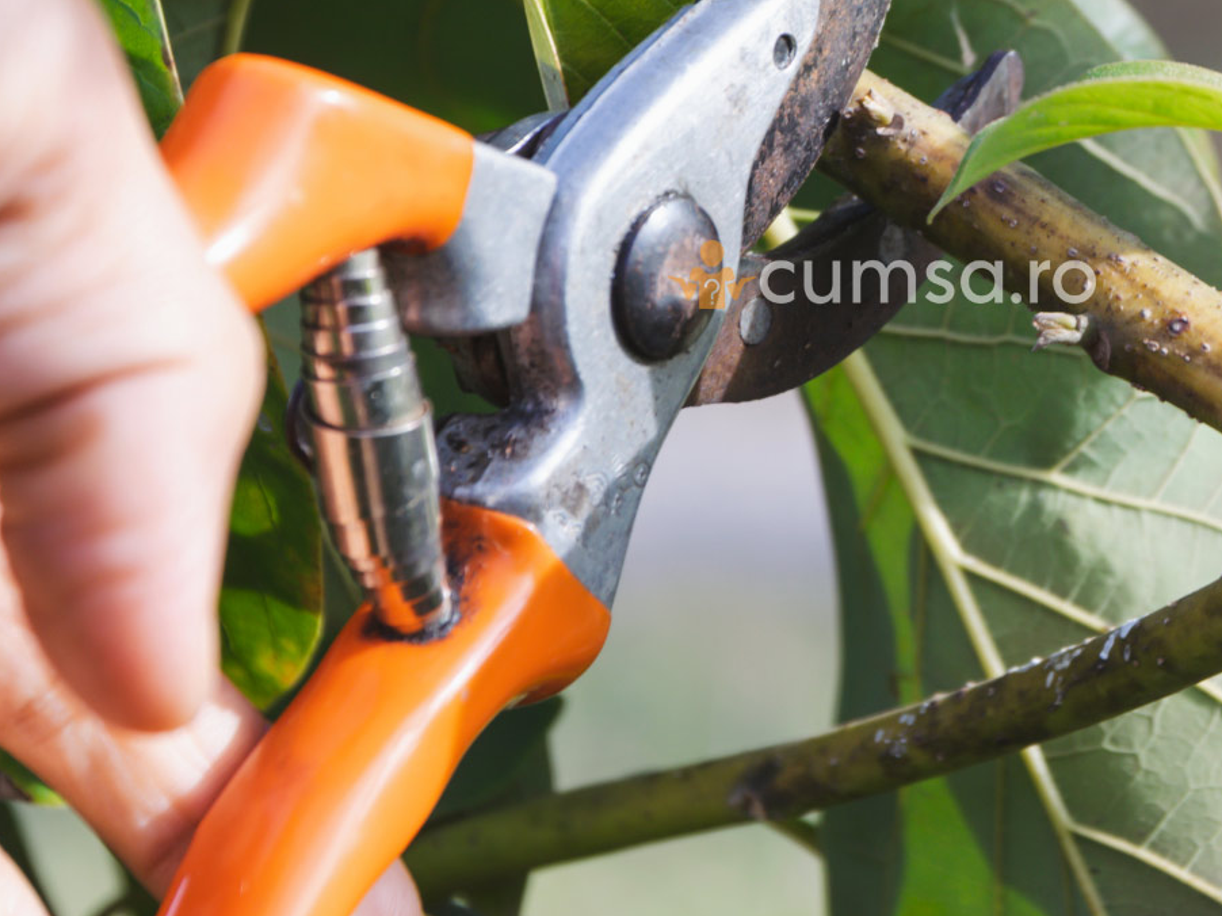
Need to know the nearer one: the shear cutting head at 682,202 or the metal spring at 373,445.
The metal spring

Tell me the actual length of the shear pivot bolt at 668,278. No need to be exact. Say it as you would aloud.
Two centimetres

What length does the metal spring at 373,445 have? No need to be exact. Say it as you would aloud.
Four centimetres

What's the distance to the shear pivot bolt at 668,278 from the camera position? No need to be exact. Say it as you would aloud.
Twenty-one centimetres

